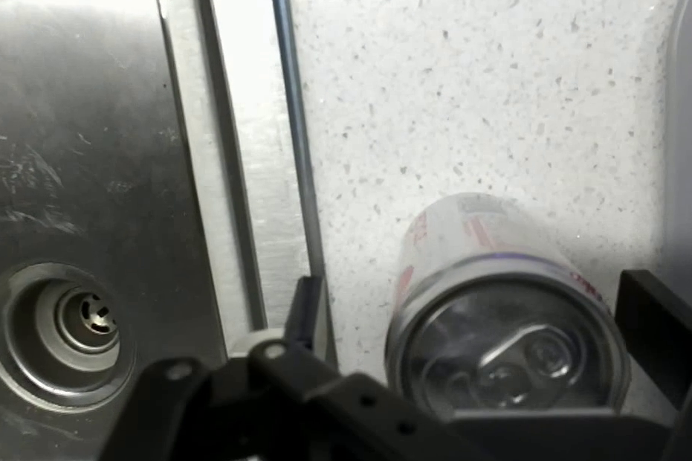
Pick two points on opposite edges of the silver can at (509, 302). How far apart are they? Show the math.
Actual span ~ 5.0 cm
Edge pixels: (393, 308), (602, 299)
Span in pixels = sqrt((602 - 393)**2 + (308 - 299)**2) = 209 px
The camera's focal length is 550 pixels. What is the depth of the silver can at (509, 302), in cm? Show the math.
Depth = focal length * actual span / span in pixels = 550 * 5.0 / 209 = 13.2 cm
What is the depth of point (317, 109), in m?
0.222
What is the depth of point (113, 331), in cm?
39.3
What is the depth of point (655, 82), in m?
0.209
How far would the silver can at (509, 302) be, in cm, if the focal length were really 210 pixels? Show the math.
Depth = focal length * actual span / span in pixels = 210 * 5.0 / 209 = 5.0 cm
